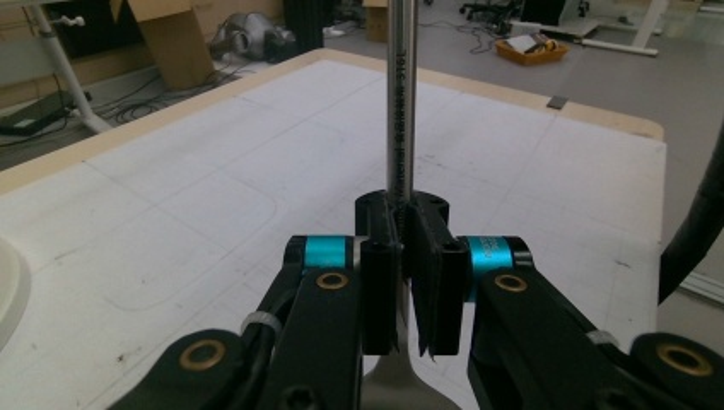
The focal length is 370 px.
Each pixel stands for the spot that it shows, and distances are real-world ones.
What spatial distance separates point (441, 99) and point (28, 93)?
228.0cm

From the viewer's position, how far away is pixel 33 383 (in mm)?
206

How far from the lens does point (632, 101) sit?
201.7 cm

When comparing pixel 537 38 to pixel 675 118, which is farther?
pixel 537 38

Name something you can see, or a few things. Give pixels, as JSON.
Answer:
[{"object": "shaft", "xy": [398, 103]}]

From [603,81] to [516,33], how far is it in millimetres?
820

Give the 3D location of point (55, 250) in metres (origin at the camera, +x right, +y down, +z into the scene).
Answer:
(-0.238, 0.035, 0.285)

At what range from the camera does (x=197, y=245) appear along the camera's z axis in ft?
0.954

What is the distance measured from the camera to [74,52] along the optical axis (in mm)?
2097

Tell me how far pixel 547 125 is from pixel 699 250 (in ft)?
0.758

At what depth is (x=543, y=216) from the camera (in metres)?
0.319

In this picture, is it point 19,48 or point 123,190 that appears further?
point 19,48

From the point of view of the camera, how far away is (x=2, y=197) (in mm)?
335

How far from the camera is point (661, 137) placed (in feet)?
1.494

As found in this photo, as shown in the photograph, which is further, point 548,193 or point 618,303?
point 548,193

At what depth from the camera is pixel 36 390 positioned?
8.02 inches

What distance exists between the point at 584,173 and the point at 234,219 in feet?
1.110

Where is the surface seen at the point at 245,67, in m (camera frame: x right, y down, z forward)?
(-0.740, -0.868, 2.332)
